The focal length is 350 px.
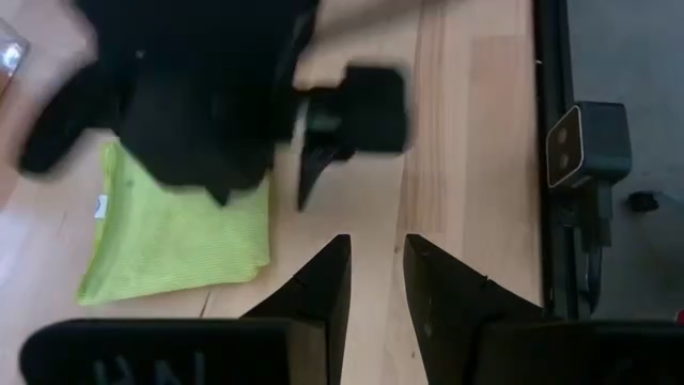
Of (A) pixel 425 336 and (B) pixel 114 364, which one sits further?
(A) pixel 425 336

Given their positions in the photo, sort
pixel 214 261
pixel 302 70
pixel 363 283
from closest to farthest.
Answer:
pixel 363 283, pixel 214 261, pixel 302 70

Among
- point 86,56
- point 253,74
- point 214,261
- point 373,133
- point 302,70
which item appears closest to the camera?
point 253,74

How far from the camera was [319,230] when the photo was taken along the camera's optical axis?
0.27 m

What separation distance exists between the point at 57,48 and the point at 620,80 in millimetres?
1401

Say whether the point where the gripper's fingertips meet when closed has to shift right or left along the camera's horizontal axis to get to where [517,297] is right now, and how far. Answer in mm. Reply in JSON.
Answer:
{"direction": "right", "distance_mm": 23}

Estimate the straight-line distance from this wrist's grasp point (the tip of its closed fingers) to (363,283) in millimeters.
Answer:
143

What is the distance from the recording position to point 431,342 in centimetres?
8.7

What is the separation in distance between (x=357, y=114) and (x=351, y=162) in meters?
0.11

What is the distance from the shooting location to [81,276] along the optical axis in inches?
11.44

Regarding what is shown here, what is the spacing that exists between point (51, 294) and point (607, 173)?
1.374ft

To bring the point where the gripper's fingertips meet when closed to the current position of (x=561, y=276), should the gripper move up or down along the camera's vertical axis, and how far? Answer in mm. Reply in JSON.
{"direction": "down", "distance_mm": 33}

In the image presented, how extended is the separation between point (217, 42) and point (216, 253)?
188mm

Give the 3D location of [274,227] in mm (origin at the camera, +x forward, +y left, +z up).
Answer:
(274, 56, -25)

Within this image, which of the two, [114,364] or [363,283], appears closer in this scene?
[114,364]

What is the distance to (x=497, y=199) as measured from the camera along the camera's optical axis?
25.0 cm

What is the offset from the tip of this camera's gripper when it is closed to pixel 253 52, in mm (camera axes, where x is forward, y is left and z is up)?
(22, 45, 74)

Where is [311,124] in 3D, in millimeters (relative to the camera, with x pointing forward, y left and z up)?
(182, 18, 38)

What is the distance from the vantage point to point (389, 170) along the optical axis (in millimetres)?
274

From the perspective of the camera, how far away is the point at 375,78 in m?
0.18

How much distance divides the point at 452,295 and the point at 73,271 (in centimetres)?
34.2

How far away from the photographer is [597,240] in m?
0.19

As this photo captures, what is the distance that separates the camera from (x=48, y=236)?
31.3 cm

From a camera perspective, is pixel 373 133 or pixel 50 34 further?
pixel 50 34

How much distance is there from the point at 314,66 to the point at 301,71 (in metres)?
0.01

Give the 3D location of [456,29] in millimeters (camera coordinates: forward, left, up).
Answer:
(313, -102, 152)

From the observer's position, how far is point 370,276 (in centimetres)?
24.7
